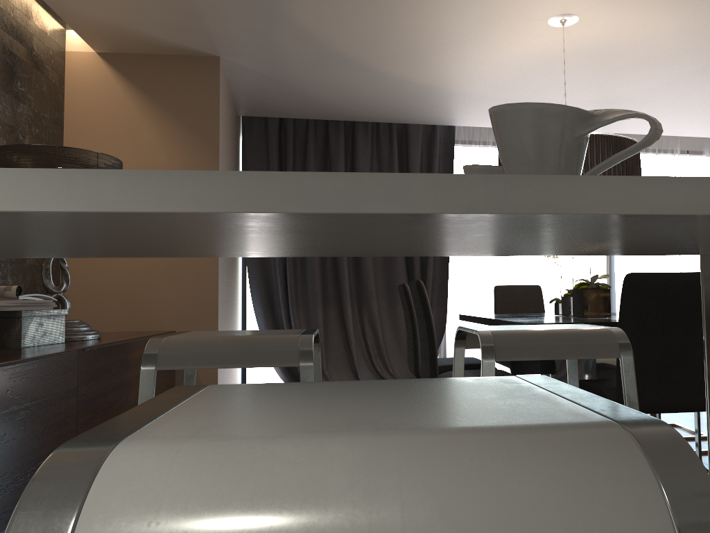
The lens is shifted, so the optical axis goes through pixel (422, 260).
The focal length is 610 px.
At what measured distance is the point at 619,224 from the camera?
2.38ft

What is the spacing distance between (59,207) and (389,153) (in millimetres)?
5407

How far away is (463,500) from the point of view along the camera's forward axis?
30 cm

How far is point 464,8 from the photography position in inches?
135

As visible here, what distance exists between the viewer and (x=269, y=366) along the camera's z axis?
4.15 ft

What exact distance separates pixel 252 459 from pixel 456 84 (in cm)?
459

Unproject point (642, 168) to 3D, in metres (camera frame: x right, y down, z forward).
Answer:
(2.42, -1.01, 6.71)

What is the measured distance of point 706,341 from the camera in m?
1.29

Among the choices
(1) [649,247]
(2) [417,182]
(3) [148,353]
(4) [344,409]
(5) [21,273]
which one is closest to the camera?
(4) [344,409]

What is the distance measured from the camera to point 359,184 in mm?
604

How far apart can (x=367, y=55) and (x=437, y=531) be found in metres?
4.09

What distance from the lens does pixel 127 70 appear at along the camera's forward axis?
3.99 meters

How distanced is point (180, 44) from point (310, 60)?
83 centimetres

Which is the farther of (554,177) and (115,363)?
(115,363)

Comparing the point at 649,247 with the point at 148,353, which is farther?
the point at 148,353

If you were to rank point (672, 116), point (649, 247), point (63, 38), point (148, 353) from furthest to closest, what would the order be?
point (672, 116) → point (63, 38) → point (148, 353) → point (649, 247)

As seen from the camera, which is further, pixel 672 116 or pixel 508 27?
pixel 672 116

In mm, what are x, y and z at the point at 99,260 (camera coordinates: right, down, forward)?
(-2058, 1, 3891)

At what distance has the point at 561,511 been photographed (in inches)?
11.9

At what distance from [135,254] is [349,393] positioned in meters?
0.76

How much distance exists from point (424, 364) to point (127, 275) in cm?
216

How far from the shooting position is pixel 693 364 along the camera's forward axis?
8.03 feet

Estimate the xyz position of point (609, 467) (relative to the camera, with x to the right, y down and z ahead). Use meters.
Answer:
(0.10, 0.11, 0.32)
